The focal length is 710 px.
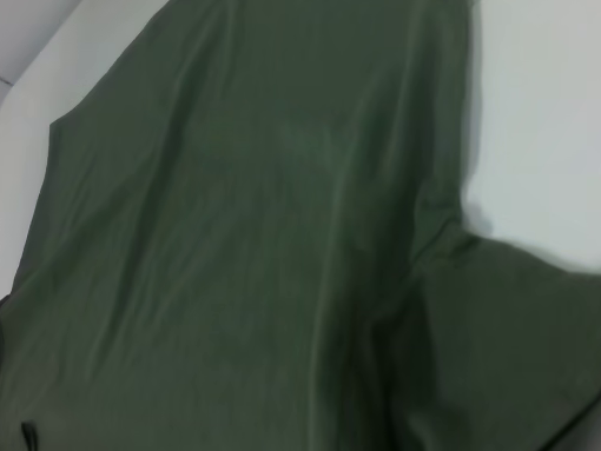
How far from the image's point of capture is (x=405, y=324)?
275 mm

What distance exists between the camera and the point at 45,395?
516mm

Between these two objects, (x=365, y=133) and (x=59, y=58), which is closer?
(x=365, y=133)

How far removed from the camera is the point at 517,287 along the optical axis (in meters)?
0.247

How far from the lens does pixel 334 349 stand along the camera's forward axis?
0.281m

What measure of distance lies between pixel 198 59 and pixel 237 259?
0.244 m

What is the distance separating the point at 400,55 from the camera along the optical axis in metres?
0.363

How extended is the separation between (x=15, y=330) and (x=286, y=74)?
351mm

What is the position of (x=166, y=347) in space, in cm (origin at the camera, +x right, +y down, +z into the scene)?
(-7.8, 7.1, 41.3)

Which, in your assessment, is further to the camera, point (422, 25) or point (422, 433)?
point (422, 25)

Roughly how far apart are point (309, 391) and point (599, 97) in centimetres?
16.2

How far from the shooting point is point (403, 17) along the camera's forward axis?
377 millimetres

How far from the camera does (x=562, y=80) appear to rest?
0.918ft

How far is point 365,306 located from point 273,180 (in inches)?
5.43

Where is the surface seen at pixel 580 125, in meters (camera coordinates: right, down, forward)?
(0.102, -0.036, 0.264)

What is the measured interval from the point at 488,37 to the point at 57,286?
0.420 meters

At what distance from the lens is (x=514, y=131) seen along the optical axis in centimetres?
28.7

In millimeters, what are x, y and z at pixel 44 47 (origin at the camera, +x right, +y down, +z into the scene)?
(-391, -272, 1097)

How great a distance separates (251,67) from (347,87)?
0.127 metres

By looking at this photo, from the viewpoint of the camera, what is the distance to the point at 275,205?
393 millimetres

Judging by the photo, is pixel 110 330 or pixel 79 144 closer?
pixel 110 330

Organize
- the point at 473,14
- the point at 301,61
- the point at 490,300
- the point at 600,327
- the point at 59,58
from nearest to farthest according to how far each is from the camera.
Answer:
the point at 600,327 → the point at 490,300 → the point at 473,14 → the point at 301,61 → the point at 59,58

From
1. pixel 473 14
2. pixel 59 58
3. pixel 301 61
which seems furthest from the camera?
pixel 59 58
